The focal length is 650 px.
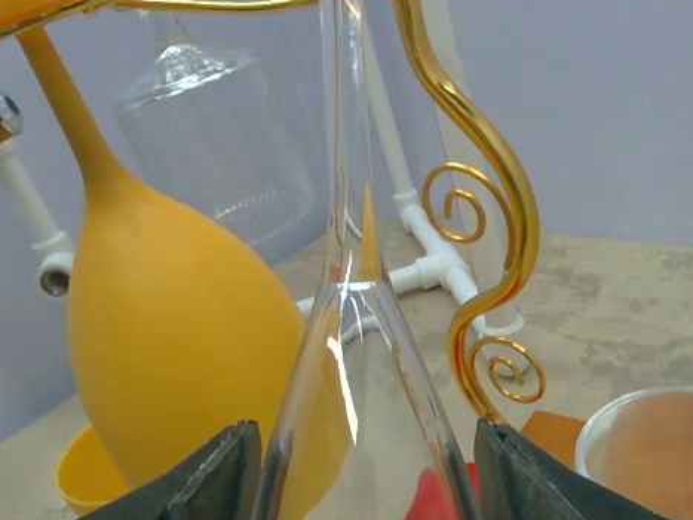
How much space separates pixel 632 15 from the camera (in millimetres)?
570

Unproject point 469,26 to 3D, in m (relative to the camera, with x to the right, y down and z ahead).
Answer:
(0.131, -0.247, 0.694)

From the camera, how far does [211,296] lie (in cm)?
19.2

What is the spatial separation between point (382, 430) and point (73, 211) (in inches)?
26.89

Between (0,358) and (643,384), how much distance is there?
2.061 ft

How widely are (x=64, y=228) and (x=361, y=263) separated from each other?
671 millimetres

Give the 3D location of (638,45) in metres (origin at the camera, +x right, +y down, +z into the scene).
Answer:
(0.263, -0.192, 0.577)

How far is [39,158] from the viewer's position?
27.52 inches

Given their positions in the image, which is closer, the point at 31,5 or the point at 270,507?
the point at 270,507

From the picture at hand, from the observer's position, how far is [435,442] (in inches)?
4.71

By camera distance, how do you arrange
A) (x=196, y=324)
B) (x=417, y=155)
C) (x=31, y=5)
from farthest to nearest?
(x=417, y=155), (x=196, y=324), (x=31, y=5)

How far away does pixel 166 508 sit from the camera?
88mm

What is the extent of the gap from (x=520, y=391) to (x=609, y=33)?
1.121 feet

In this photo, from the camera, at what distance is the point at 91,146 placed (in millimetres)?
190

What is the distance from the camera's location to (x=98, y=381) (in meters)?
0.193

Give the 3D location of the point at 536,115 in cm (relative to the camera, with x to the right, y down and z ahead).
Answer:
(20.1, -15.2, 68.1)

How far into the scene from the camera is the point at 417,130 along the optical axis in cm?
80.4

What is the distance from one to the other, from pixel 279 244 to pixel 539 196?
1.167 feet

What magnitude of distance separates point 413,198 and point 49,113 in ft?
1.395

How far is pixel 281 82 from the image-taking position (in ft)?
2.861

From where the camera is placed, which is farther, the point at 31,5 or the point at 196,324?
the point at 196,324

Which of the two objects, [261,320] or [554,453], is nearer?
[261,320]

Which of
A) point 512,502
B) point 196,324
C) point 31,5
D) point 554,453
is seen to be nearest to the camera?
point 512,502
